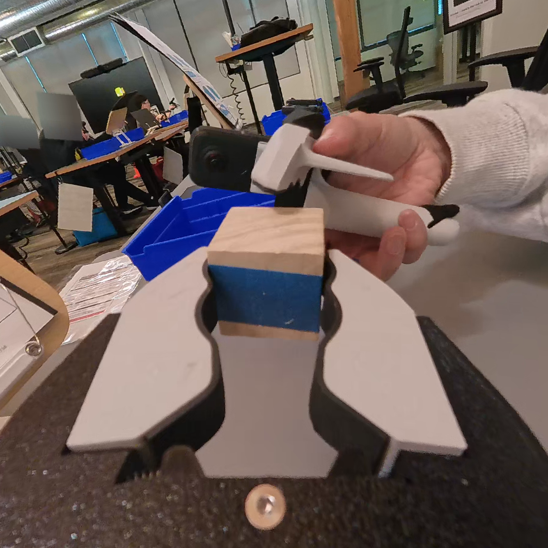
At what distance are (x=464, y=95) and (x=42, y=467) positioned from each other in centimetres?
132.4

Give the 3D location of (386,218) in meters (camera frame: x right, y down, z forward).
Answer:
(0.071, -0.034, 0.210)

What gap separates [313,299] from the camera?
0.115 metres

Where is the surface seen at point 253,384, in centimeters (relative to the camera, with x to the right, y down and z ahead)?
(-2.0, 10.4, 31.1)

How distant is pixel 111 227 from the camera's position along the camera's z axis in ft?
11.034

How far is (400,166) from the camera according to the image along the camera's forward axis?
23.1 centimetres

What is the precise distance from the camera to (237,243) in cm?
11.4

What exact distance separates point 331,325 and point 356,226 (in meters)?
0.127

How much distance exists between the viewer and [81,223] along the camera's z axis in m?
3.188

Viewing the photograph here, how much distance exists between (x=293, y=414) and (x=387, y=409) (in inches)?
8.77

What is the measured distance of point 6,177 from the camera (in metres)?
4.160

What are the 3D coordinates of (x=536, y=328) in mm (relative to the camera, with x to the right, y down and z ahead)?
(218, 45, 277)

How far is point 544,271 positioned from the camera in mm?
328

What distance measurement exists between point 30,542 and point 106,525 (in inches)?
0.48

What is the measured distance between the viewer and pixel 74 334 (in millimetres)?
483

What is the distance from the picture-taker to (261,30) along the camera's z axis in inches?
95.99
